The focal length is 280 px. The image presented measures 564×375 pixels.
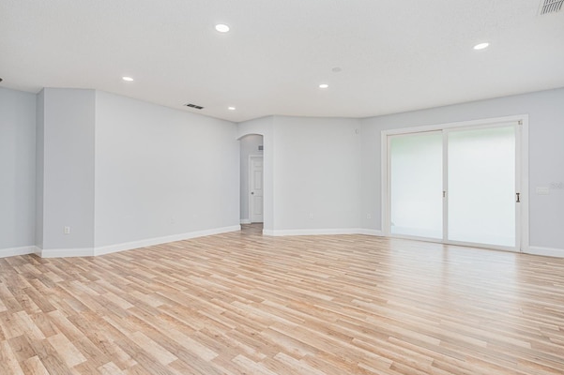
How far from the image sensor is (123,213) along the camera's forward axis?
5.12 meters

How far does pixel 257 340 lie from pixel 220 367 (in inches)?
14.7

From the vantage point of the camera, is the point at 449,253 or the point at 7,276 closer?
the point at 7,276

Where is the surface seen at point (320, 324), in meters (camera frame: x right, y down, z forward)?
(0.32, 1.16, 2.34)

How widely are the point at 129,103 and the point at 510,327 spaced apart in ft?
20.3

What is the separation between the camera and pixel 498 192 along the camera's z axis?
5140mm

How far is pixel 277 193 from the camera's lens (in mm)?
6576

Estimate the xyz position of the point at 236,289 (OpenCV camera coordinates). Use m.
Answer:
(-0.51, 1.16, 3.18)

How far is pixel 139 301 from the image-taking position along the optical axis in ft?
9.36

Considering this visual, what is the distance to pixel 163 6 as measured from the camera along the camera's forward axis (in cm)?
244

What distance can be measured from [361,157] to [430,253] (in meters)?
2.82

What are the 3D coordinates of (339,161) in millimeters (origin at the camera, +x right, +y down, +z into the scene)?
(1403, -633, 6789)

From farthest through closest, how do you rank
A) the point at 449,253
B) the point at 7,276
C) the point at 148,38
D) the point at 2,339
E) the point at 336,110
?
1. the point at 336,110
2. the point at 449,253
3. the point at 7,276
4. the point at 148,38
5. the point at 2,339

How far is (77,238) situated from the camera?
4.72m

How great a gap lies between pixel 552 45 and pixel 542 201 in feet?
9.19

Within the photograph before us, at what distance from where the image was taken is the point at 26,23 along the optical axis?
2.73 metres

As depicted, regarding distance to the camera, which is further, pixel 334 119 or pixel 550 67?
pixel 334 119

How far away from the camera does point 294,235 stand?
655 centimetres

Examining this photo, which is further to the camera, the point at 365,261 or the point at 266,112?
the point at 266,112

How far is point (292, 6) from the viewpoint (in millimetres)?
2432

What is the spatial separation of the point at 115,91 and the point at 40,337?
402cm

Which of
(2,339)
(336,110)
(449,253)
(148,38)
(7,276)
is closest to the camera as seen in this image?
(2,339)

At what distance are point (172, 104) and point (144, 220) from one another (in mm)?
2386
